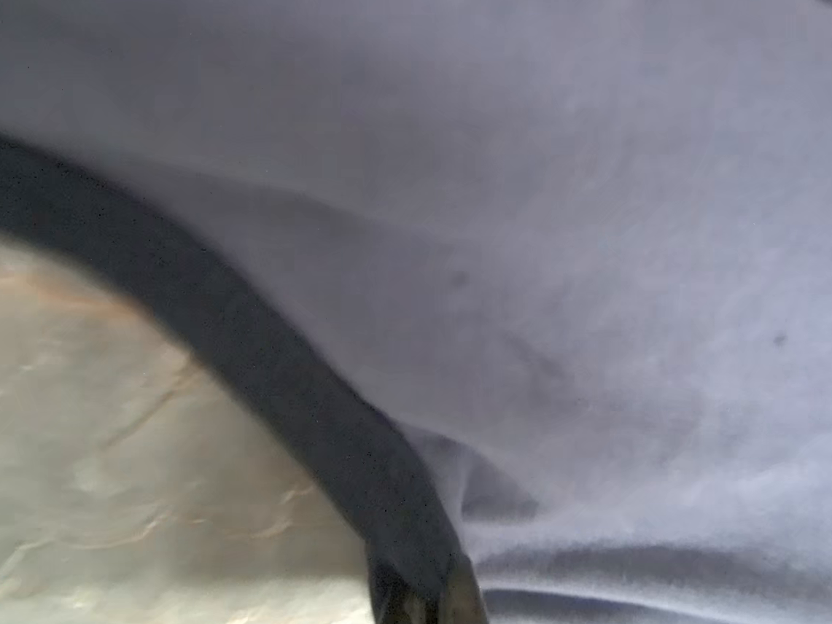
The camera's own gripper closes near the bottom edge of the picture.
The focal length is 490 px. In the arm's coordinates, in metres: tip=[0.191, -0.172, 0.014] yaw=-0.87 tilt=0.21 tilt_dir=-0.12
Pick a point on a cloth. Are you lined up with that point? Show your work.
Cloth: at (714, 275)
Going straight down, the gripper lands at: (423, 572)
Error right in the image ≈ 0.051 m
Error up in the image ≈ 0.058 m
Image right, in the arm's axes = (cos(yaw), sin(yaw)) = (cos(-0.87), sin(-0.87)) = (0.645, -0.764)
Image up, in the arm's axes = (-sin(yaw), cos(yaw)) = (0.764, 0.645)
Move = error right × image right + error up × image up = 0.051 × (0.645, -0.764) + 0.058 × (0.764, 0.645) = (0.077, -0.002) m
New position = tip + move = (0.191, -0.172) + (0.077, -0.002) = (0.268, -0.174) m
Length of the move = √(0.077² + (-0.002)²) = 0.077 m
Lined up (within 0.02 m)? 0.077 ≥ 0.02, so no
